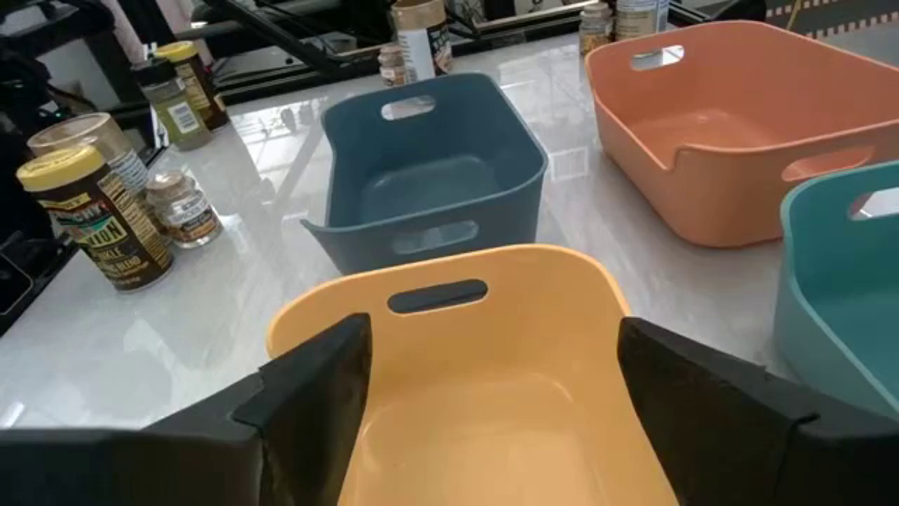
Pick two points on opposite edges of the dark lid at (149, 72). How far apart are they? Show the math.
Actual size ≈ 4.4 cm
Endpoints: (136, 78), (171, 64)
Size in the image = √((171 − 136)² + (78 − 64)²) = 38 px
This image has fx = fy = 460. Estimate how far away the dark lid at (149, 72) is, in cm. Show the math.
Distance from the camera = focal length × actual size / size in the image = 460 × 4.4 / 38 = 53.3 cm
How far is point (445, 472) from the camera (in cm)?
20.7
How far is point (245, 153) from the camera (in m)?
0.558
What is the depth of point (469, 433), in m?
0.220
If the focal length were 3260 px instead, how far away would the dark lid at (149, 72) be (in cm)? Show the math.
Distance from the camera = focal length × actual size / size in the image = 3260 × 4.4 / 38 = 377.5 cm
